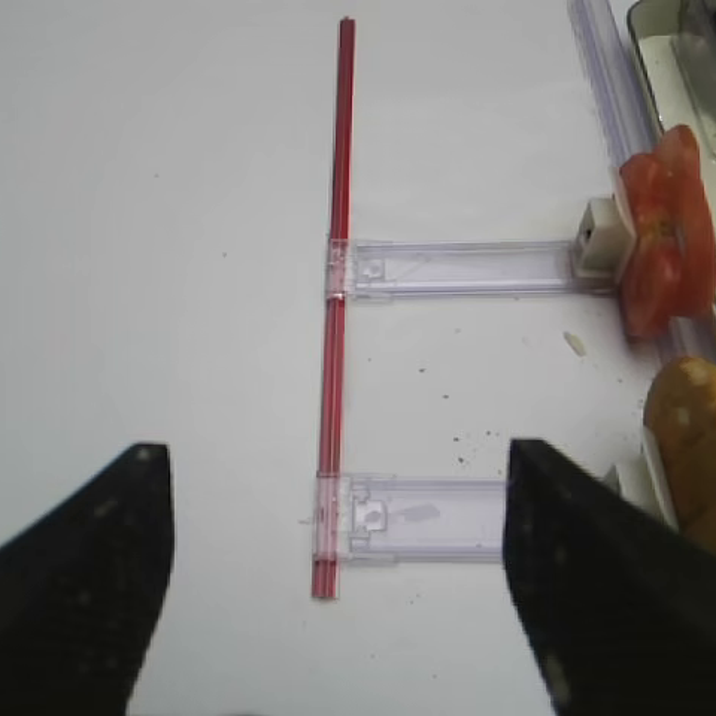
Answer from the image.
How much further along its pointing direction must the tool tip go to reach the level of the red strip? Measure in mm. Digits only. 212
